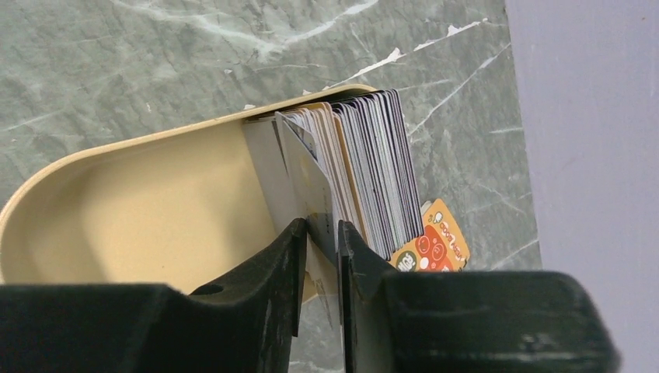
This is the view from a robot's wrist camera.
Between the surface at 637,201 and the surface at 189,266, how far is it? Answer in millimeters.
402 mm
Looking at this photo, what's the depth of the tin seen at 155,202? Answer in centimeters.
16.4 cm
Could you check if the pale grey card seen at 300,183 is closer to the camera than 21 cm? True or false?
true
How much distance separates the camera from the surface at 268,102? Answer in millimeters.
197 mm
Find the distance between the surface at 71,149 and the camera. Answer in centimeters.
14.6 cm
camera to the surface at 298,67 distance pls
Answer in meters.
0.206 m
